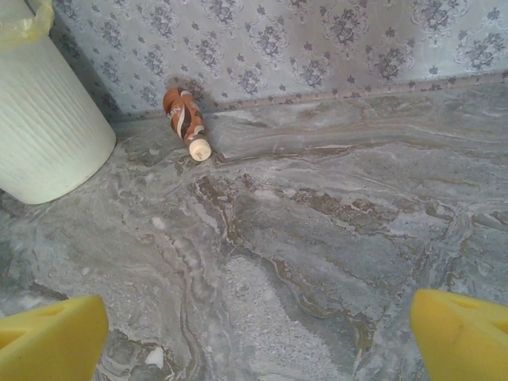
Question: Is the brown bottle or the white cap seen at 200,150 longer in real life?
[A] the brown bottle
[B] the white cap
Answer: [A] the brown bottle

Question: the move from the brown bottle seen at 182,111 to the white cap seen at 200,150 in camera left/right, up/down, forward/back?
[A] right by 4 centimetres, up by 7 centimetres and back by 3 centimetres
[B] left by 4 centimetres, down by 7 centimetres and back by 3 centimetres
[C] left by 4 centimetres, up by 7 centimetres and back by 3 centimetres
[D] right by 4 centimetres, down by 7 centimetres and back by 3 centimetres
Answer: [D] right by 4 centimetres, down by 7 centimetres and back by 3 centimetres

